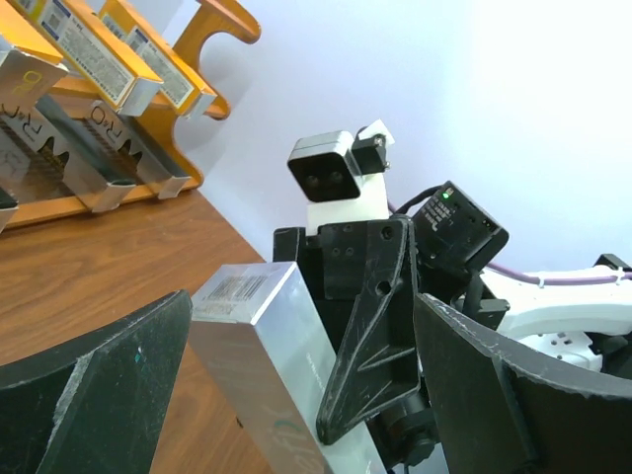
Q: Which direction and how far sideways to align the fingertips with the silver-grey box @ column 258, row 336 in inches?
A: From here, 0.6 inches to the left.
Q: For this image, determine the depth of the silver-grey box @ column 258, row 336. Give it in inches.
A: Looks like 5.4 inches.
